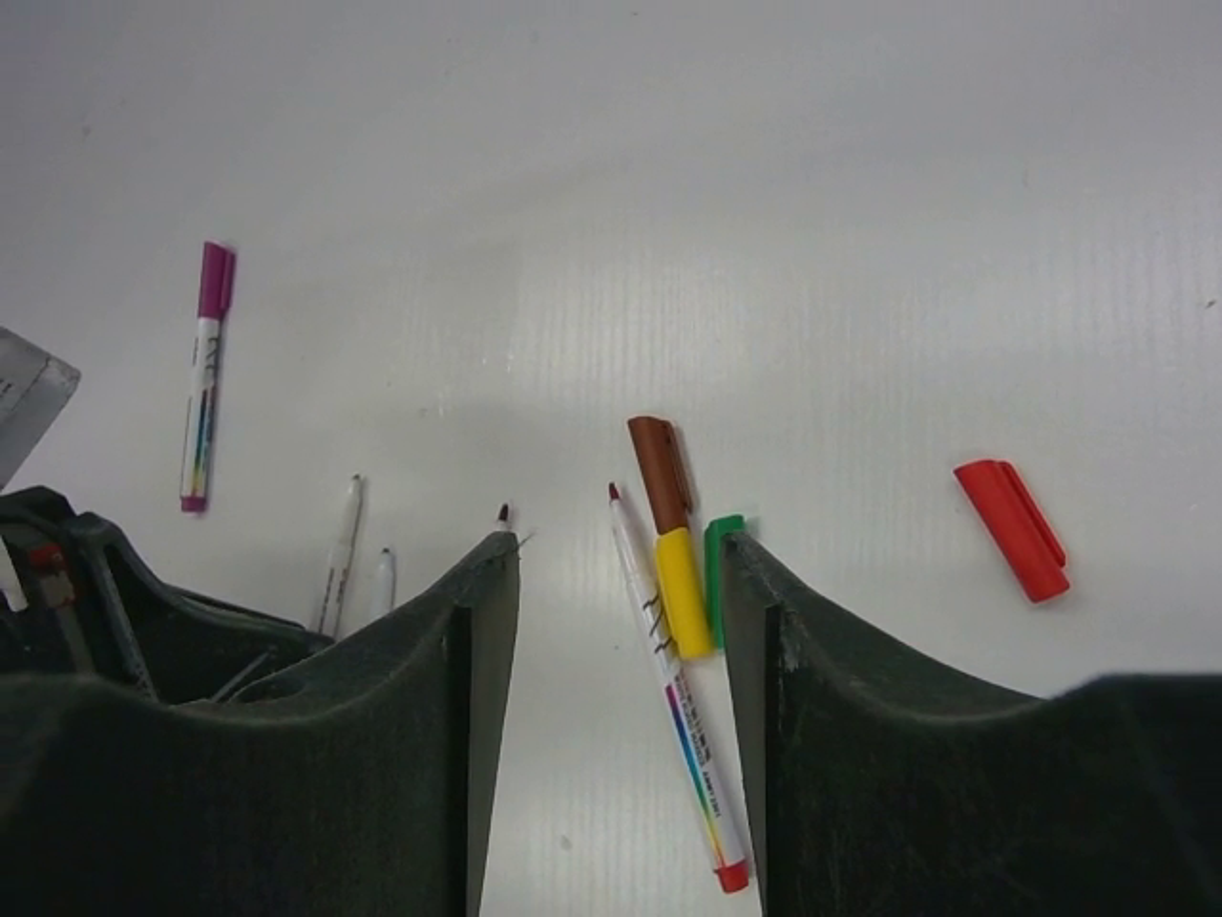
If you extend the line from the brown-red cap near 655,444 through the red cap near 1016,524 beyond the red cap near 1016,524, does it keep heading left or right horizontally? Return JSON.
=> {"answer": "right"}
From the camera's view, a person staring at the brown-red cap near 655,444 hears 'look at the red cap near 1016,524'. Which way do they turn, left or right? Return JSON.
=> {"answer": "right"}
